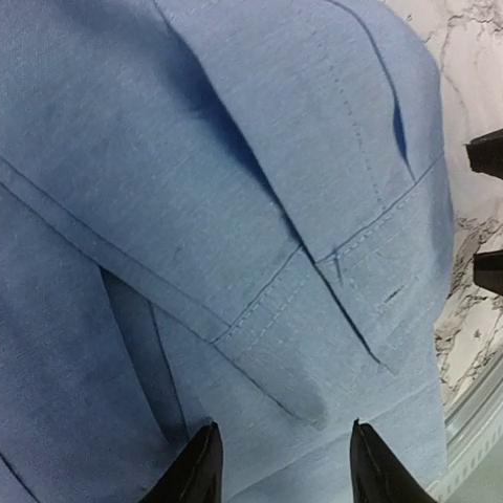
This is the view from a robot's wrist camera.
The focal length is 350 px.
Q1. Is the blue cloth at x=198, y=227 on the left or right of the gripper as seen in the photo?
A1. Left, I think.

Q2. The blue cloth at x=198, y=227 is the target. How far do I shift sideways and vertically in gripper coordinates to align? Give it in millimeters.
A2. The gripper should go 21 mm to the left and 59 mm up.

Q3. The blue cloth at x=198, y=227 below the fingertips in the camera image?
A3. No.

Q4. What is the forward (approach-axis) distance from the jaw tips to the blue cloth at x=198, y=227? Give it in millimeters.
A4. Something like 16 mm.

